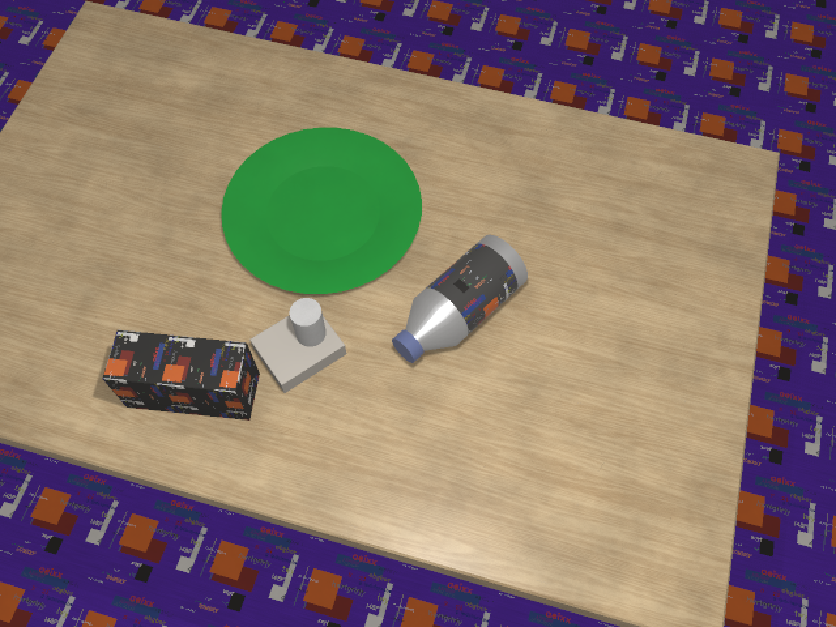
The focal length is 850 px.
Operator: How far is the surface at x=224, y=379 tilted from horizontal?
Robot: 0°
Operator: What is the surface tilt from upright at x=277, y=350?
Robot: 90°
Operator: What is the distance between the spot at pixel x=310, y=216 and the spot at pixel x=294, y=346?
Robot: 16.2 cm
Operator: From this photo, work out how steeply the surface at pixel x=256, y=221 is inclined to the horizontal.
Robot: 20°
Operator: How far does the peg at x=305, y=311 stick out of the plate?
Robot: 4.5 cm
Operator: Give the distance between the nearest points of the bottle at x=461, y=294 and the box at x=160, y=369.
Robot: 13.0 cm
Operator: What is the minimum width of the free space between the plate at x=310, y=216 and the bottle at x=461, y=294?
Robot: 5.1 cm
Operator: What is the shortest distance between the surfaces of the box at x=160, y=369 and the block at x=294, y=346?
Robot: 0.9 cm
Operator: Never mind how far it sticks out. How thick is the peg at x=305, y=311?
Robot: 2.9 cm
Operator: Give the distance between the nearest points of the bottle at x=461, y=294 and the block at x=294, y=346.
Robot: 4.6 cm
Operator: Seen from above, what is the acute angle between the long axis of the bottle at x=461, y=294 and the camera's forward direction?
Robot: 45°
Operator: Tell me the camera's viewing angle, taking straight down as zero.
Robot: 27°
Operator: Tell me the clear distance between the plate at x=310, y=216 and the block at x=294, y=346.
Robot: 1.1 cm
